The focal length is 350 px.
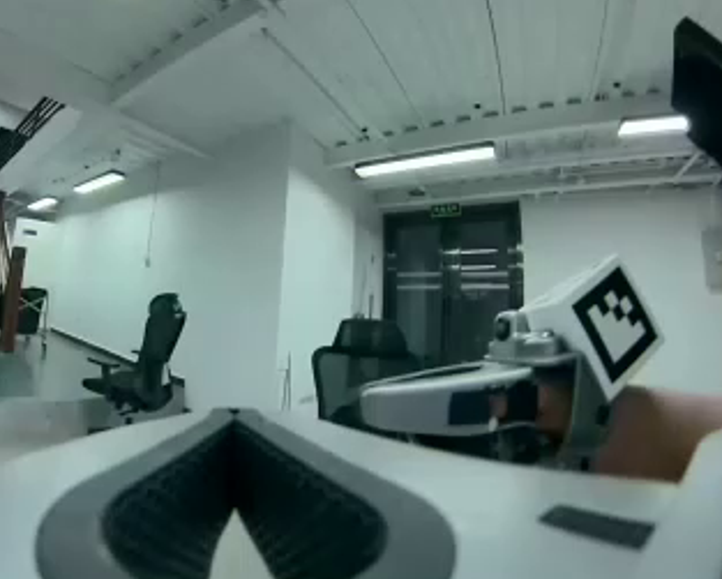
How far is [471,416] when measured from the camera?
208 mm

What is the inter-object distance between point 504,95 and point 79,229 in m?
5.734

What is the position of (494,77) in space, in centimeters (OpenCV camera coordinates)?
(107.3, -148.6, 237.1)

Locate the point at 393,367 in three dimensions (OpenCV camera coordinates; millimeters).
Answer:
(157, 368, 1711)

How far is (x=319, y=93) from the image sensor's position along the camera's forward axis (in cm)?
249.3

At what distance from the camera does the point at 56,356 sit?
2989mm

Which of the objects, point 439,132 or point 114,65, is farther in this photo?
point 439,132

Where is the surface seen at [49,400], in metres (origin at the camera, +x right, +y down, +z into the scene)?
(-2.156, 0.925, 1.838)

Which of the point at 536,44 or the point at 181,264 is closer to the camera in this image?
the point at 536,44

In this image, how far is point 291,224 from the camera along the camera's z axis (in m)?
2.841

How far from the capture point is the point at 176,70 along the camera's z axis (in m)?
1.733

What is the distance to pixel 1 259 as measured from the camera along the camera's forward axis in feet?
9.930

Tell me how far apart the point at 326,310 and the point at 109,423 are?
219.1cm

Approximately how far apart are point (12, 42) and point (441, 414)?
2.983 m

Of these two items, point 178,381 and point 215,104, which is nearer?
point 215,104

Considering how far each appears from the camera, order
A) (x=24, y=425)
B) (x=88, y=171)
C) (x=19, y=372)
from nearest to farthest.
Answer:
(x=24, y=425), (x=19, y=372), (x=88, y=171)

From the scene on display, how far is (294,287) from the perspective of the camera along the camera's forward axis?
289.0 cm

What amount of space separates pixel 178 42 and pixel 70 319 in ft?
14.698

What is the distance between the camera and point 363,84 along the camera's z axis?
240.2 cm

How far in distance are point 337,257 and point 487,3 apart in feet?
8.412

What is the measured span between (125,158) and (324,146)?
241.5 cm

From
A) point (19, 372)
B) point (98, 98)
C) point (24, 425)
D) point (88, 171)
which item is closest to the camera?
point (24, 425)

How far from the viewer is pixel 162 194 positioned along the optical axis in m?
3.382
